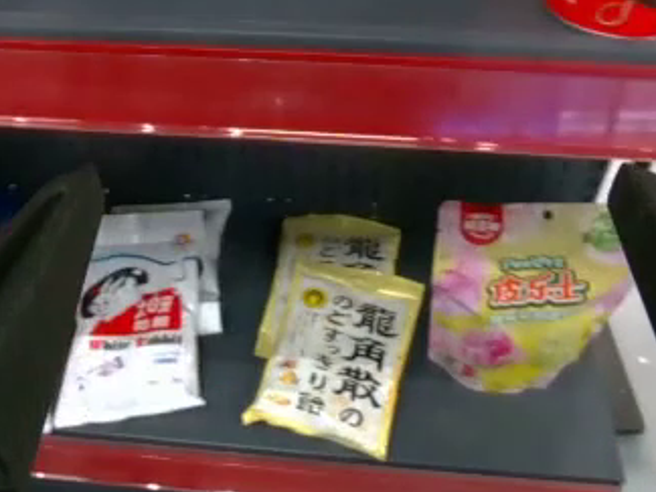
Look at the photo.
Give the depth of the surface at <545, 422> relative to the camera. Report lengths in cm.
62.3
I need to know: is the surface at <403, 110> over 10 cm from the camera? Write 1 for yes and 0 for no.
1
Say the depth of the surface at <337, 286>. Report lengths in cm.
69.4
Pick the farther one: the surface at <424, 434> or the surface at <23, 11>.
surface at <424, 434>
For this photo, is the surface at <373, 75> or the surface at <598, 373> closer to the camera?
surface at <373, 75>
